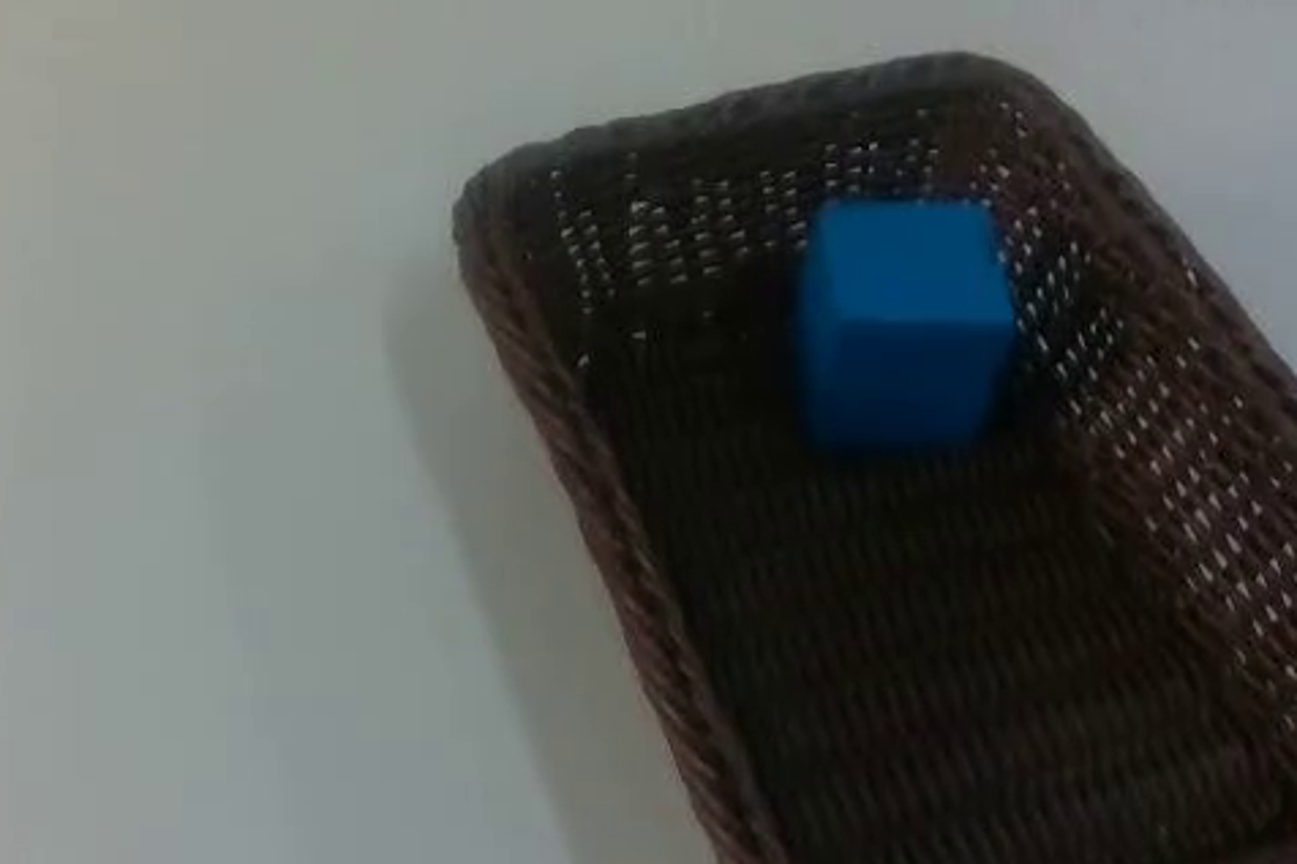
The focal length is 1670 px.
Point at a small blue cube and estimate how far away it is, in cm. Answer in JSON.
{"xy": [908, 309], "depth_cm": 46.2}
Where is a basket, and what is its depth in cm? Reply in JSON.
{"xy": [985, 699], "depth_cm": 45.7}
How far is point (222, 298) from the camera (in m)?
0.566
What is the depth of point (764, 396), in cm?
52.2
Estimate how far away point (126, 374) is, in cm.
54.6
